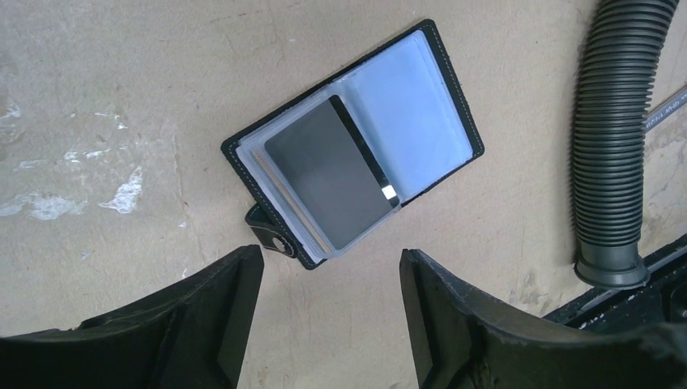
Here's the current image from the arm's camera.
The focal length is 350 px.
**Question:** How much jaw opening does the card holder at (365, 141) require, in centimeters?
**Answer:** Close to 9.8 centimeters.

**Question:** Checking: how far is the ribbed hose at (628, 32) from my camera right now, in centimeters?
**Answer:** Looks like 24.5 centimeters.

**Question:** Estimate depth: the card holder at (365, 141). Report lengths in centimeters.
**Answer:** 22.8 centimeters from the camera.

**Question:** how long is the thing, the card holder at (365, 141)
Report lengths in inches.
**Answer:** Maybe 6.7 inches.

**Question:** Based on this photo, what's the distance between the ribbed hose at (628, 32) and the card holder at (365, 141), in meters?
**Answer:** I'd say 0.204 meters.

